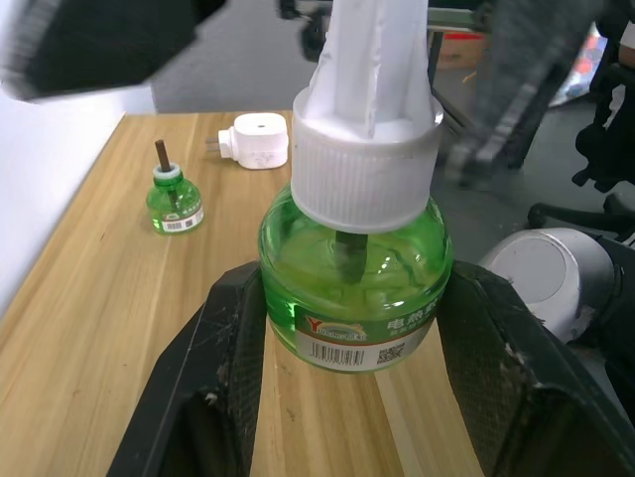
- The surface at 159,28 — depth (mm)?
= 79
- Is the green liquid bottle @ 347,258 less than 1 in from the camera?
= no
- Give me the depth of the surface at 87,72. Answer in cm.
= 7.0
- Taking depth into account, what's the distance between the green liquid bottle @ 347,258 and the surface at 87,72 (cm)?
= 5.7
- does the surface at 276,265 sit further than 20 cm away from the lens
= no
